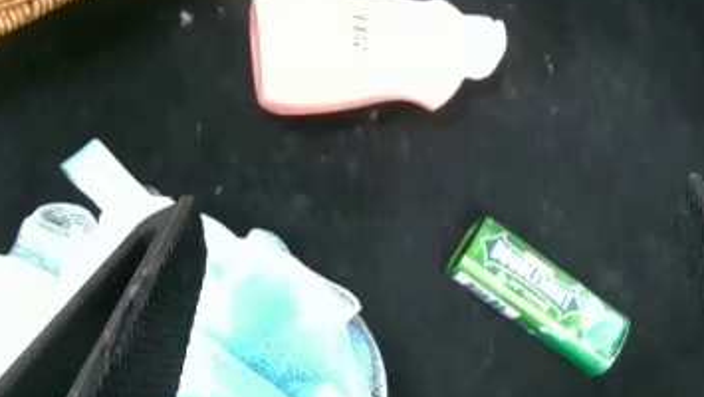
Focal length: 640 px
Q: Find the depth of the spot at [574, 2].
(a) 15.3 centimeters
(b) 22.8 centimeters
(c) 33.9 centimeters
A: c
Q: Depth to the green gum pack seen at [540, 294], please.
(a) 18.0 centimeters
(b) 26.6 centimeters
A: b
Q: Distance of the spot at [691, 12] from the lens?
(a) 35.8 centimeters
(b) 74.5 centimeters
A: a
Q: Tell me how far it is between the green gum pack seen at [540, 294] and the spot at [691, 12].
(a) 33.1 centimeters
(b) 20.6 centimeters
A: b
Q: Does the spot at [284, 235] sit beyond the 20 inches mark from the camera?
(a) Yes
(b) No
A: b
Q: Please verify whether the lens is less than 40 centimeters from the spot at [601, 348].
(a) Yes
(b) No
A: a
